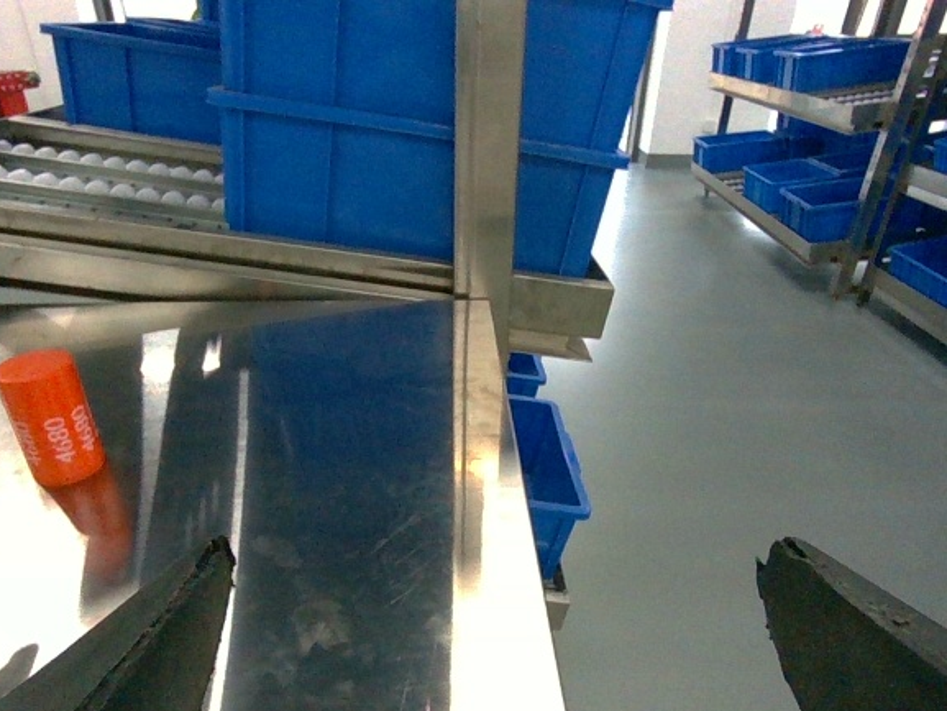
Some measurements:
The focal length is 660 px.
In this image, the capacitor seen at (48,419) sits on the gripper's left.
